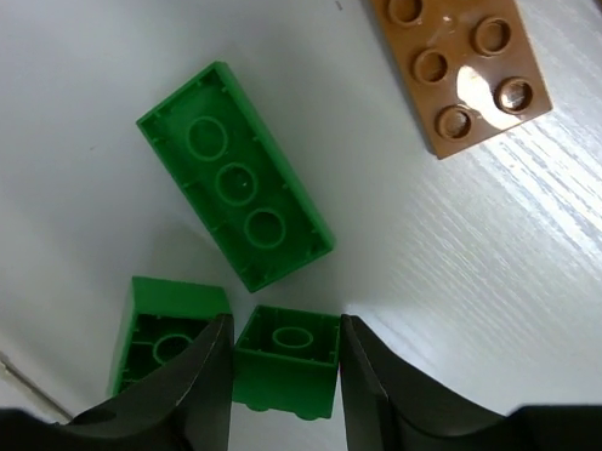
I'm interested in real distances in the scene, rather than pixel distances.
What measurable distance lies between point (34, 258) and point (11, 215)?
0.02 metres

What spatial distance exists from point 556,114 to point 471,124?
25mm

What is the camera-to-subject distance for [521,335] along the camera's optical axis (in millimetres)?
152

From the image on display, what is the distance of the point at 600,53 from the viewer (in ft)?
0.42

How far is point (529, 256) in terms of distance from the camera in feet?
0.47

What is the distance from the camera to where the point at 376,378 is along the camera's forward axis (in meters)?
0.09

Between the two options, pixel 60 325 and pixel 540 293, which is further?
pixel 60 325

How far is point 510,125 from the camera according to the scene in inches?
5.06

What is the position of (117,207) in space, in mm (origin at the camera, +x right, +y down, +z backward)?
(-64, -6, -166)

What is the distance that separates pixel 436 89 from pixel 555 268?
66 millimetres

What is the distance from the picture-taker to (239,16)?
0.464 ft

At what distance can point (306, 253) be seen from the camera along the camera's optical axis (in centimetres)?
14.8

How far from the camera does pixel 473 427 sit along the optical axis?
0.210 ft

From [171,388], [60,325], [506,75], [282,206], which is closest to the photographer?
[171,388]

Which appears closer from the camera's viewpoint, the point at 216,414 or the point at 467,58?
the point at 216,414

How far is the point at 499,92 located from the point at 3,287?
189mm

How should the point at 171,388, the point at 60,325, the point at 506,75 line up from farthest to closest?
the point at 60,325 > the point at 506,75 > the point at 171,388

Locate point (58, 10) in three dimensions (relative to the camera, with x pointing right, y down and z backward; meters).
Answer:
(-0.075, -0.067, -0.150)

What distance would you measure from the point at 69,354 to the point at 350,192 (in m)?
0.13

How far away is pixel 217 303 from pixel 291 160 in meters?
0.05

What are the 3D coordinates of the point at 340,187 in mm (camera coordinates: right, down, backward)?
(12, -12, -150)

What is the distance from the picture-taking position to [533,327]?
15.1 centimetres

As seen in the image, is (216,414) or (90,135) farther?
(90,135)
